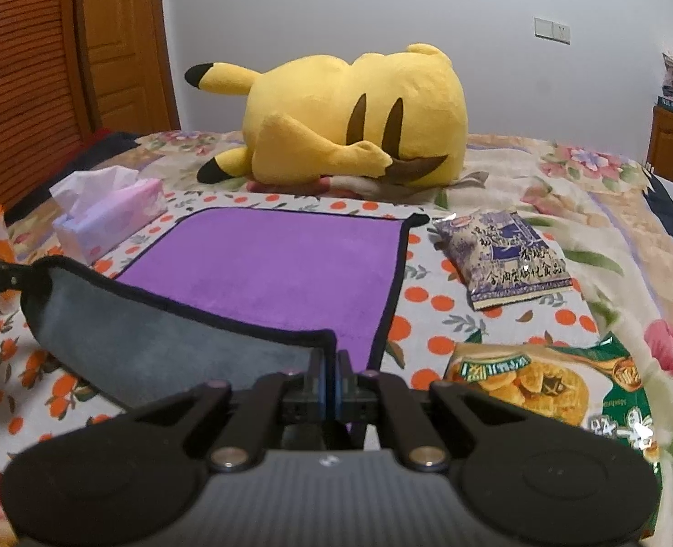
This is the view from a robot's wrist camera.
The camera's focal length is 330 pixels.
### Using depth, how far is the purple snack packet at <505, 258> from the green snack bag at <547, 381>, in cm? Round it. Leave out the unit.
15

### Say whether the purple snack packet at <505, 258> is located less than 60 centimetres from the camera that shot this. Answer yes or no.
Yes

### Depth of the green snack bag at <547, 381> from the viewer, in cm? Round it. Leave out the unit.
15

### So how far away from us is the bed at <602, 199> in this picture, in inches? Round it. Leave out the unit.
19

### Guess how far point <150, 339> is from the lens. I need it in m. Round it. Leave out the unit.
0.18

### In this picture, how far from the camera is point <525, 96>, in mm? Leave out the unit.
1164

